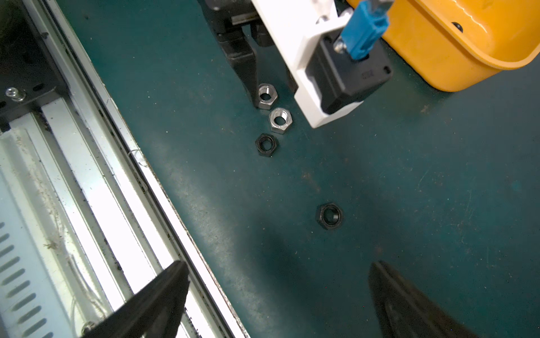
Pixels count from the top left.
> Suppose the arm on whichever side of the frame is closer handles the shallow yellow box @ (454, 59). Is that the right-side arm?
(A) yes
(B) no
A
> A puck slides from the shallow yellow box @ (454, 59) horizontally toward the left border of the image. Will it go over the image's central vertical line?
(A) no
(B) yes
B
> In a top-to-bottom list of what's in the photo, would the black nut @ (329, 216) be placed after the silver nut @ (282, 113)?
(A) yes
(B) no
A
